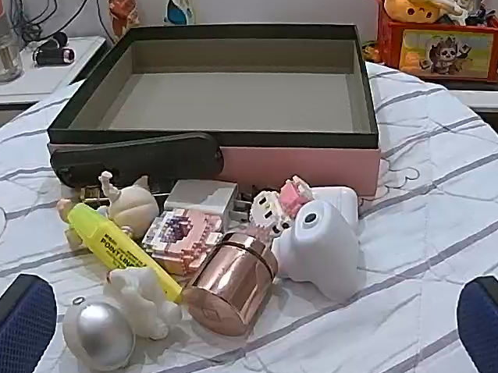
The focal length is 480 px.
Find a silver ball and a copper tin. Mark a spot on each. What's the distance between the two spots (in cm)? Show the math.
Silver ball: at (99, 336), depth ≈ 25.1 cm
Copper tin: at (232, 293), depth ≈ 27.4 cm
Offset in the image plane ≈ 7.9 cm
Depth offset = 27.4 − 25.1 = 2.3 cm
Total distance = √(offset in the image plane² + depth offset²) = √(7.9² + 2.3²) = 8.2 cm
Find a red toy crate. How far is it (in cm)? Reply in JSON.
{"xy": [442, 47], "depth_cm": 114.1}
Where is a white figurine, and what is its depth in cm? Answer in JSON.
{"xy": [146, 301], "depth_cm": 27.0}
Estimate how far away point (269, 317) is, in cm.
29.2
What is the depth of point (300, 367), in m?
0.260
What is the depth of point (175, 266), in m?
0.319
